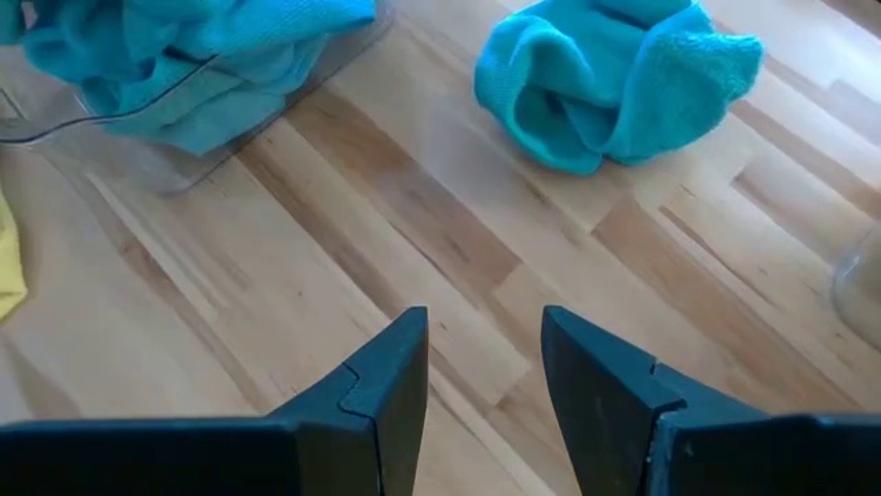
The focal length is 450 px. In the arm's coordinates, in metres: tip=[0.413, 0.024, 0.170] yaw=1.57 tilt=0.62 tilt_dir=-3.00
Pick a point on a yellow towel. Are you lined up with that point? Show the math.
Yellow towel: pixel (14, 291)
Spot straight below the gripper: (493, 348)
Gap right in the picture ≈ -0.320 m
Gap up in the picture ≈ 0.037 m
Picture right, in the arm's axes = (cos(yaw), sin(yaw)) = (cos(1.57), sin(1.57)) = (0.001, 1.000)
Picture up, in the arm's axes = (-sin(yaw), cos(yaw)) = (-1.000, 0.001)
Move = gap right × picture right + gap up × picture up = -0.320 × (0.001, 1.000) + 0.037 × (-1.000, 0.001) = (-0.037, -0.320) m
New position = tip + move = (0.413, 0.024) + (-0.037, -0.320) = (0.376, -0.296) m
Length of the move = √((-0.037)² + (-0.320)²) = 0.322 m
Lined up (within 0.02 m)? 0.322 ≥ 0.02, so no
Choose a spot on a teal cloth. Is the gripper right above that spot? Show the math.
Teal cloth: pixel (610, 76)
Spot straight below the gripper: (493, 348)
Gap right in the picture ≈ 0.072 m
Gap up in the picture ≈ 0.153 m
Picture right, in the arm's axes = (cos(yaw), sin(yaw)) = (cos(1.57), sin(1.57)) = (0.001, 1.000)
Picture up, in the arm's axes = (-sin(yaw), cos(yaw)) = (-1.000, 0.001)
Move = gap right × picture right + gap up × picture up = 0.072 × (0.001, 1.000) + 0.153 × (-1.000, 0.001) = (-0.153, 0.072) m
New position = tip + move = (0.413, 0.024) + (-0.153, 0.072) = (0.260, 0.096) m
Length of the move = √((-0.153)² + 0.072²) = 0.169 m
Lined up (within 0.02 m)? 0.169 ≥ 0.02, so no
